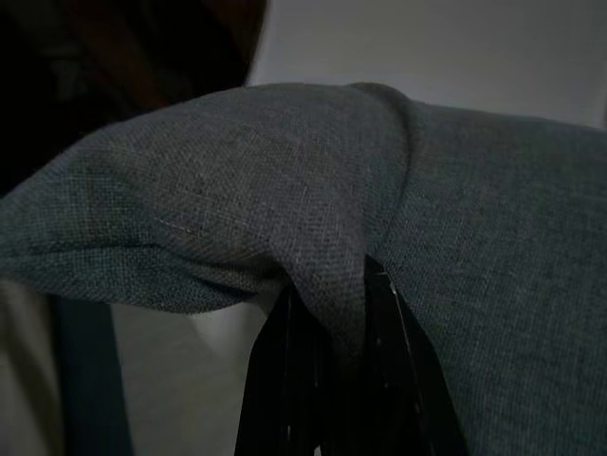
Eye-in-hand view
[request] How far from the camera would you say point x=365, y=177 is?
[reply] around 4.2 in
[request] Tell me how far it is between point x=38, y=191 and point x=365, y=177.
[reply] around 3.2 in
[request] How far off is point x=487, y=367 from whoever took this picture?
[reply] around 3.4 in
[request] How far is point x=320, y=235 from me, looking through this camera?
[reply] around 3.0 in
